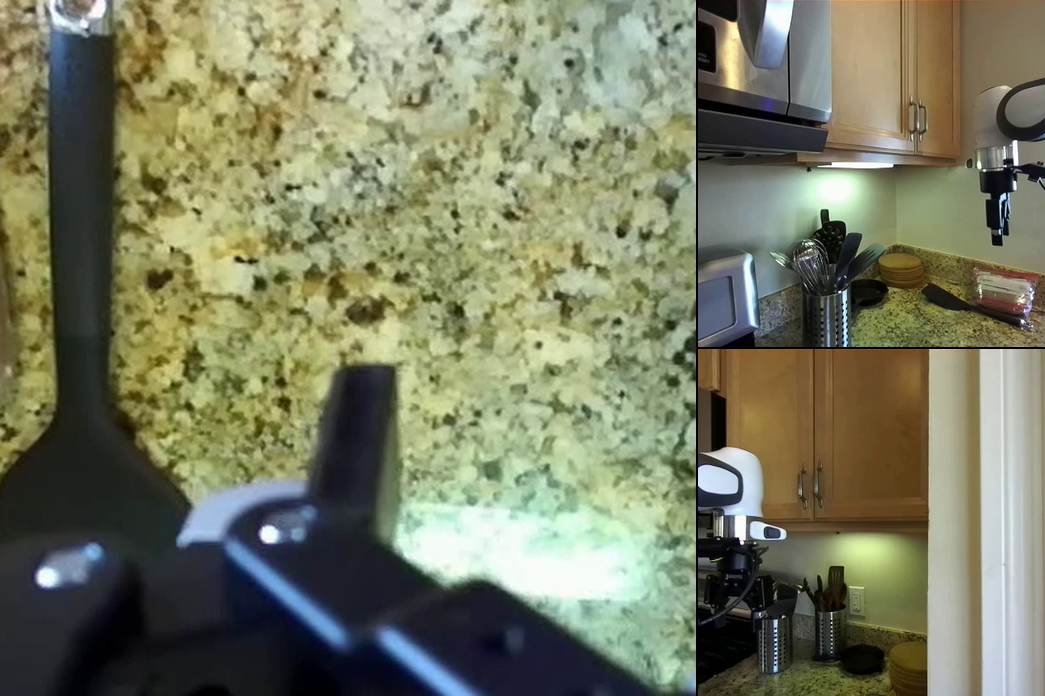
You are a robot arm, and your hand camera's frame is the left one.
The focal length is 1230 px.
* **Euclidean point <591, 330>–the black spatula at <84, 211> (mm):** 191
* **point <333, 449> depth (from camera) (mm):** 135
* **depth reading for the black spatula at <84, 211> (mm):** 457
* **point <591, 330> z distance from camera (mm):** 458
* **point <485, 260> camera range (mm):** 455
* **point <637, 52> to point <422, 672> depth separation (mm):** 333
* **measured depth of point <531, 325> (mm):** 461
* **straight-line distance point <637, 52> to point <333, 449> (mm):** 327
